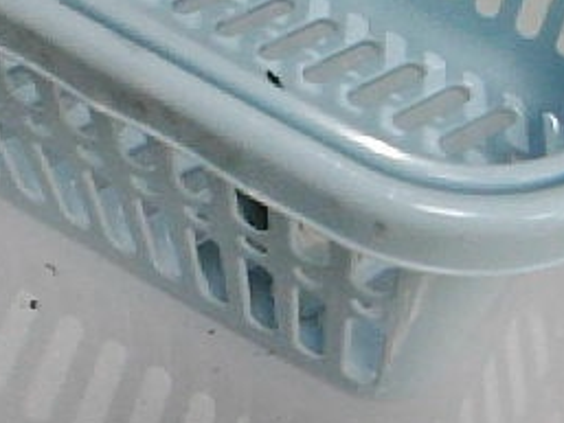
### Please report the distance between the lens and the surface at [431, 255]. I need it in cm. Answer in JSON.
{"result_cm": 22.0}

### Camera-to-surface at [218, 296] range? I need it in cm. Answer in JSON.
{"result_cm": 37.9}

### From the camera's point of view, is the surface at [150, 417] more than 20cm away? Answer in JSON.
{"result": true}

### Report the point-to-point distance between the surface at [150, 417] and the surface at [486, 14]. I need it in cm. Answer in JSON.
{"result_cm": 21.2}

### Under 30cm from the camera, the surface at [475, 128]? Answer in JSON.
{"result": false}

